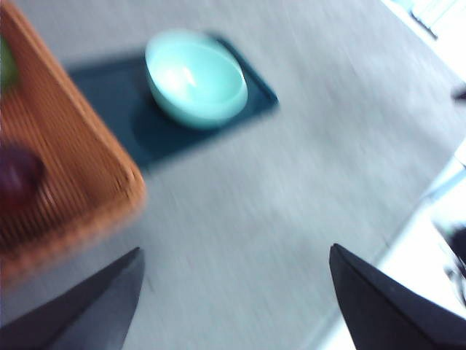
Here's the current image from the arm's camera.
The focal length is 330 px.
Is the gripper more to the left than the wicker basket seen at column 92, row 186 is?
No
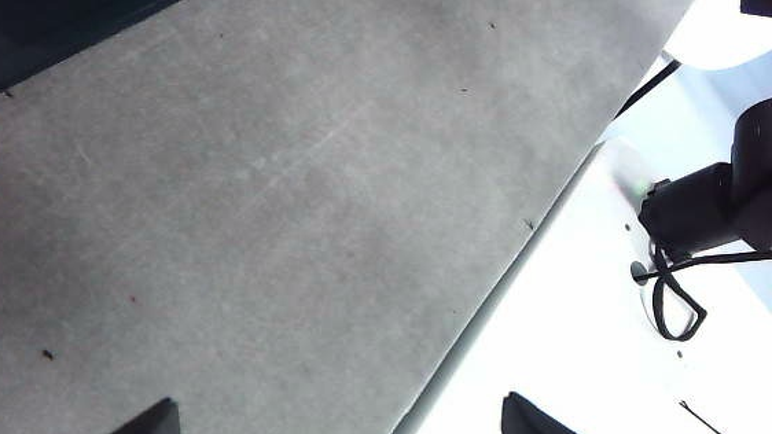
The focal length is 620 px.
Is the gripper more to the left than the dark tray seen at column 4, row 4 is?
No
